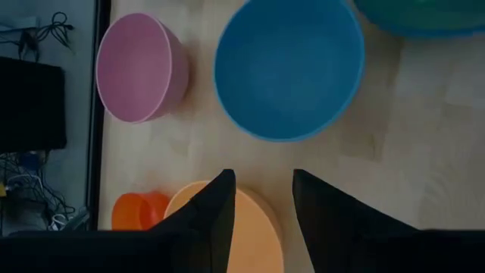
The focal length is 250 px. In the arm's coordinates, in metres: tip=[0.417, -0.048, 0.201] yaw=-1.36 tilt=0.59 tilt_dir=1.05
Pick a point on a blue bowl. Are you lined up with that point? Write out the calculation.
Blue bowl: pixel (289, 69)
Where the gripper would land: (329, 159)
Gap right in the image ≈ -0.041 m
Gap up in the image ≈ 0.107 m
Image right, in the arm's axes = (cos(yaw), sin(yaw)) = (cos(-1.36), sin(-1.36)) = (0.209, -0.978)
Image up, in the arm's axes = (-sin(yaw), cos(yaw)) = (0.978, 0.209)
Move = gap right * image right + gap up * image up = -0.041 * (0.209, -0.978) + 0.107 * (0.978, 0.209) = (0.096, 0.062) m
Goal = tip + move = (0.417, -0.048) + (0.096, 0.062) = (0.513, 0.014) m
Distance to move = sqrt(0.096^2 + 0.062^2) = 0.114 m
Lined up (within 0.02 m)? 0.114 >= 0.02, so no
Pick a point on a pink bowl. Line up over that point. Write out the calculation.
Pink bowl: pixel (142, 64)
Where the gripper would land: (329, 159)
Gap right in the image ≈ -0.271 m
Gap up in the image ≈ 0.143 m
Image right, in the arm's axes = (cos(yaw), sin(yaw)) = (cos(-1.36), sin(-1.36)) = (0.209, -0.978)
Image up, in the arm's axes = (-sin(yaw), cos(yaw)) = (0.978, 0.209)
Move = gap right * image right + gap up * image up = -0.271 * (0.209, -0.978) + 0.143 * (0.978, 0.209) = (0.083, 0.295) m
Goal = tip + move = (0.417, -0.048) + (0.083, 0.295) = (0.500, 0.247) m
Distance to move = sqrt(0.083^2 + 0.295^2) = 0.306 m
Lined up already (within 0.02 m)? 0.306 >= 0.02, so no
